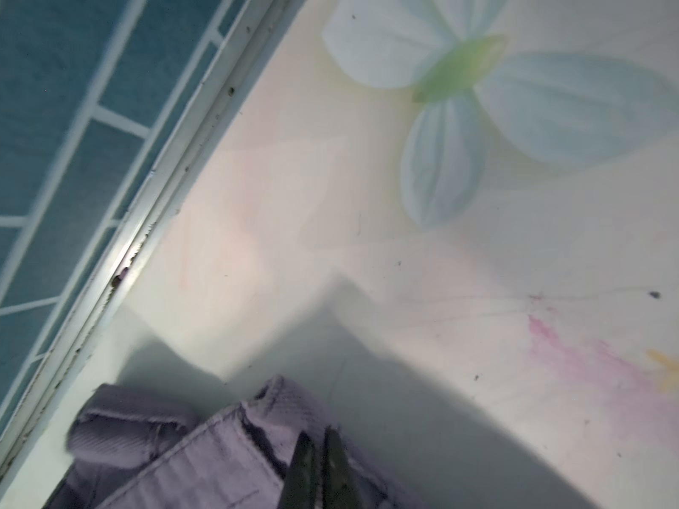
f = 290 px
> farther from camera: the point at (x=131, y=194) or the point at (x=629, y=261)?
the point at (x=131, y=194)
> how far is it the point at (x=72, y=360) to the point at (x=629, y=261)
No need to be exact.
34 cm
> Depth-wise, how much farther is the point at (x=230, y=56) than the point at (x=191, y=328)? No need to be exact.
3 cm
> Tell me the distance between the camera and the point at (x=72, y=360). No need to be exact.
21 cm
